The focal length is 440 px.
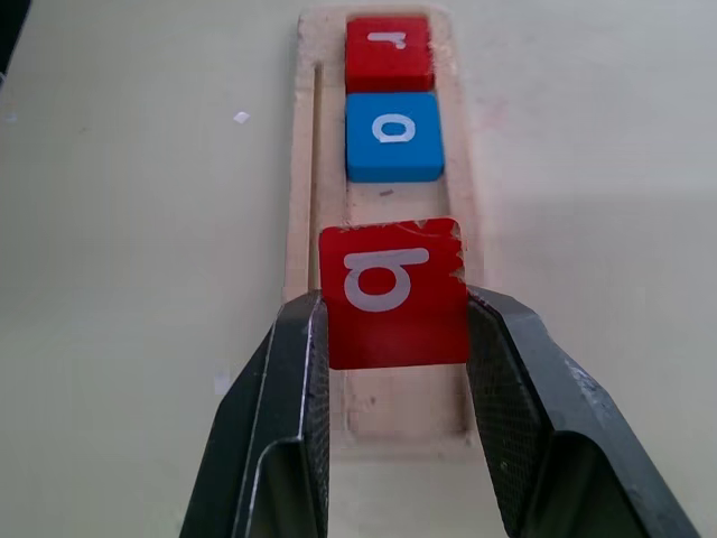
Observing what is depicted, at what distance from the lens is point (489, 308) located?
8.4 centimetres

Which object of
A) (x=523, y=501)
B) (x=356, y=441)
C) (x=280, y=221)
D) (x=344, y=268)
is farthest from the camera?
(x=280, y=221)

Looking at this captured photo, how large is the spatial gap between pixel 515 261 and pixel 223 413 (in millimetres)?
109

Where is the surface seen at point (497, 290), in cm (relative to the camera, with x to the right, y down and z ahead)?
(4.6, 0.7, 13.9)

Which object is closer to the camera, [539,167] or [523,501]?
[523,501]

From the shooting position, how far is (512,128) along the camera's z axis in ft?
0.533

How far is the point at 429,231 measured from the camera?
0.096 metres

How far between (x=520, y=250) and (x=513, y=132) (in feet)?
0.156

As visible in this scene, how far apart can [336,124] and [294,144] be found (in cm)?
1.7

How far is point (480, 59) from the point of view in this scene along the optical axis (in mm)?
175

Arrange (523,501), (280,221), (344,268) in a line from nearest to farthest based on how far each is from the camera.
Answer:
(523,501) < (344,268) < (280,221)

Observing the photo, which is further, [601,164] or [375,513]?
[601,164]

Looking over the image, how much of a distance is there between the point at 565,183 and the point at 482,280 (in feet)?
0.166

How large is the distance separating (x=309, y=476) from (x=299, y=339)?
2.3cm

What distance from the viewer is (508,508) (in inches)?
2.78

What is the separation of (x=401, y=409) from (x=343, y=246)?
5.5 cm

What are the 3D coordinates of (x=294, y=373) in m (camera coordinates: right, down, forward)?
(-0.009, 0.016, 0.067)

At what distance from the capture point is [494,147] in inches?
6.27

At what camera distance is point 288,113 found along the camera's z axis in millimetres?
166

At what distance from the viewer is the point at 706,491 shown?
11.6 cm

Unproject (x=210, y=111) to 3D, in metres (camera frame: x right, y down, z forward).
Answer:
(-0.054, -0.060, 0.167)

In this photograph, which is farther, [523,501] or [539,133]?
[539,133]

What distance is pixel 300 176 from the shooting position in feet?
0.493
